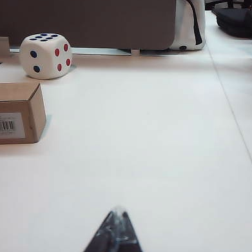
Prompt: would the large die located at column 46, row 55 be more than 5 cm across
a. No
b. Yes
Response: b

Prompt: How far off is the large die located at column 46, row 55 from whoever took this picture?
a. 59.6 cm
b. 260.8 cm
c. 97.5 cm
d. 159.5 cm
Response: a

